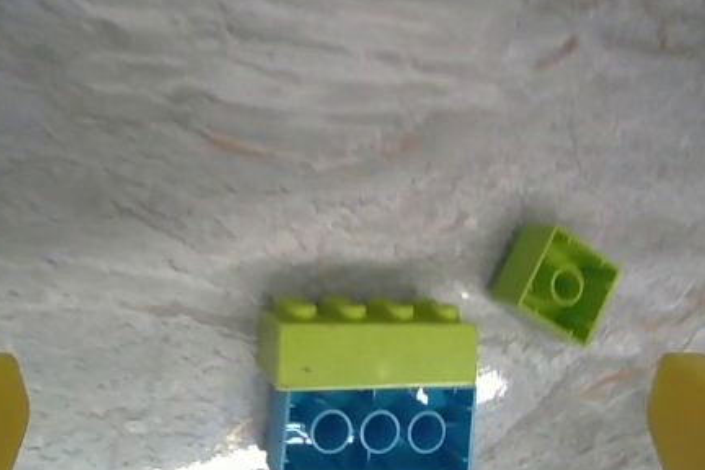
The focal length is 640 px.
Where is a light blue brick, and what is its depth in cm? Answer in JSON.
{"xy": [371, 433], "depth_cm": 20.4}
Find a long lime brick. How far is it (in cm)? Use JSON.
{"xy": [368, 341], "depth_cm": 19.0}
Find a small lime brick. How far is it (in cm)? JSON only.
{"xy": [555, 279], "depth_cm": 23.1}
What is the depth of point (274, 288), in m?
0.215
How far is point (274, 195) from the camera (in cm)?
21.8
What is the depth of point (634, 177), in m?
0.261
